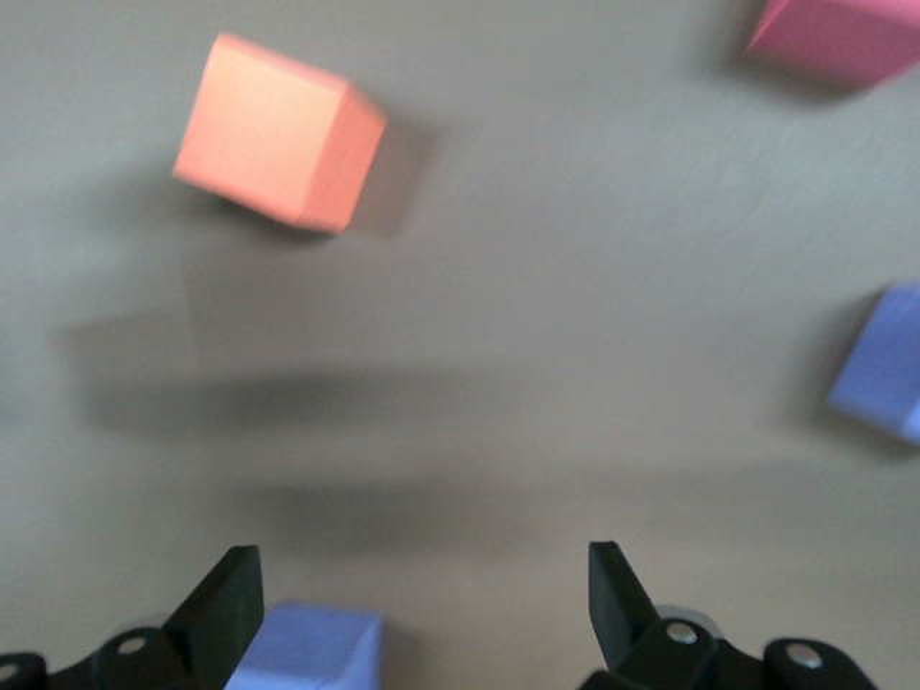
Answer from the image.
Operator: Lateral avoidance of the pink block at (x=851, y=42): which direction should the gripper move?
Robot: Left
Operator: in the frame, does the pink block at (x=851, y=42) sit left or right of the orange block at (x=282, y=135)?
Robot: Right
Operator: Judging by the image, which way, down or up, should the purple block at (x=877, y=388) go to reach the pink block at (x=851, y=42)?
Robot: Up
Operator: The orange block at (x=282, y=135) stays where it is. Does the purple block at (x=877, y=388) need to move up or down in the image to get there?
Robot: Up
Operator: Going by the photo, to move the orange block at (x=282, y=135) to where the purple block at (x=877, y=388) is, would you go right or left?
Robot: Right
